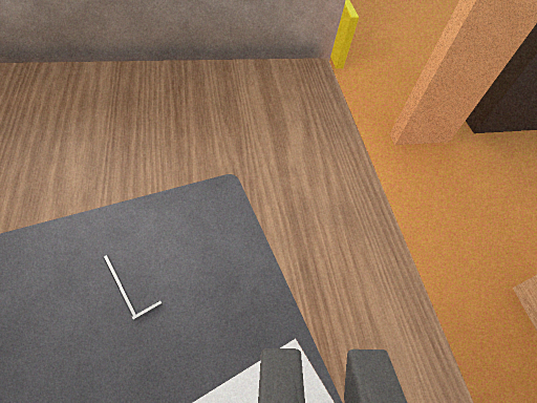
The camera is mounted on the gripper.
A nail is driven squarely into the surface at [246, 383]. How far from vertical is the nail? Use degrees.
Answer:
0
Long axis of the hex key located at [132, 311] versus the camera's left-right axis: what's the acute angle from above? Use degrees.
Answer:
55
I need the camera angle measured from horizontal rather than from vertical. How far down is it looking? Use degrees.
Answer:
55
